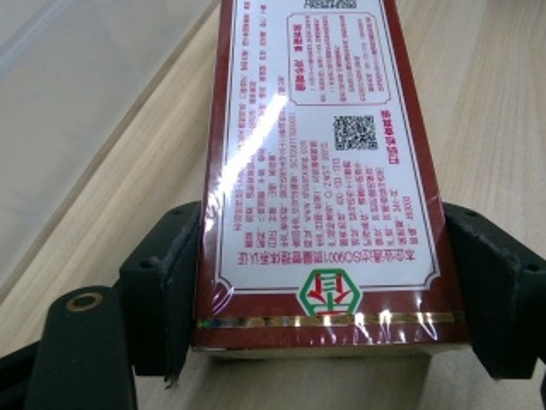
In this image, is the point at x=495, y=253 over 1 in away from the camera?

yes

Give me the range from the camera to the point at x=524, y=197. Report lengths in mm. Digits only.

116

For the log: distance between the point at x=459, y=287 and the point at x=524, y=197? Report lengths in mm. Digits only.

65

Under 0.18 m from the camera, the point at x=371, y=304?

yes

